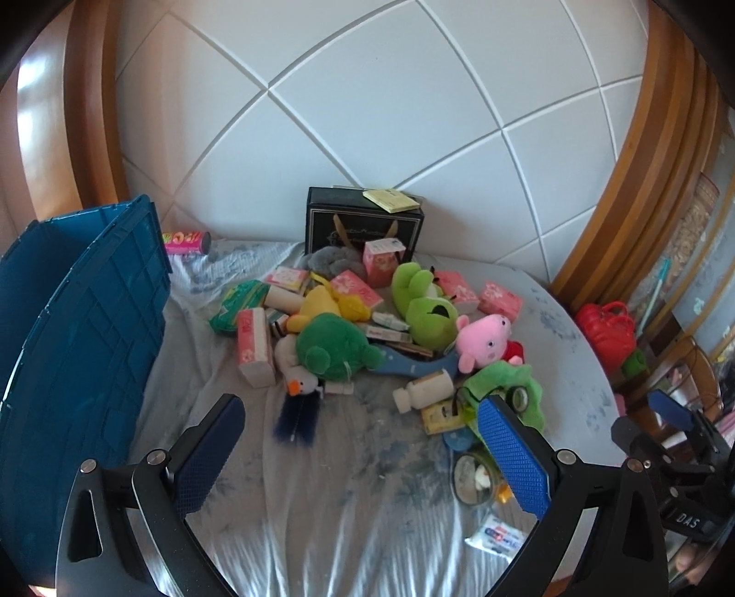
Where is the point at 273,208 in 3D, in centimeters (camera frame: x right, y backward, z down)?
(-24.9, -73.2, -29.6)

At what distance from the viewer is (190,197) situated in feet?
2.185

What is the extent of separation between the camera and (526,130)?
563mm

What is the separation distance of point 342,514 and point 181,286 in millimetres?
624

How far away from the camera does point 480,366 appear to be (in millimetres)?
483

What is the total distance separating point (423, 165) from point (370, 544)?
2.721 feet

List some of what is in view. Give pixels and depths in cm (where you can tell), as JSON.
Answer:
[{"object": "white plastic pill bottle", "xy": [425, 391], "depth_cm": 46.2}, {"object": "pink pig plush", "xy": [485, 340], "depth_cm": 46.0}, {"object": "pale floral bedsheet", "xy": [349, 515], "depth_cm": 35.4}, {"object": "dark green round plush toy", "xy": [333, 342], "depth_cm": 43.6}, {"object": "blue ribbed plastic crate", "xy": [78, 368]}]

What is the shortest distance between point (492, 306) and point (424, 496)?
492mm

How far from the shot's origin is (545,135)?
56.3cm

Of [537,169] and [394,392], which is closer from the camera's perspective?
[394,392]

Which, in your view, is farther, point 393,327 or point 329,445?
point 393,327

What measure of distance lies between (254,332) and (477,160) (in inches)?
27.41

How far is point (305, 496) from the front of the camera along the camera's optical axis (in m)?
0.363

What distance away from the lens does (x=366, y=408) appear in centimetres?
48.9

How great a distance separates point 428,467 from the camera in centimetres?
42.5

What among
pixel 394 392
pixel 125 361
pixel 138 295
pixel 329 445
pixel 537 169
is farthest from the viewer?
pixel 537 169

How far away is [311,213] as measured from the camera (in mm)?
618

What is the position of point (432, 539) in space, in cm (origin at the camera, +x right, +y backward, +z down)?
(11.2, -33.4, 35.9)
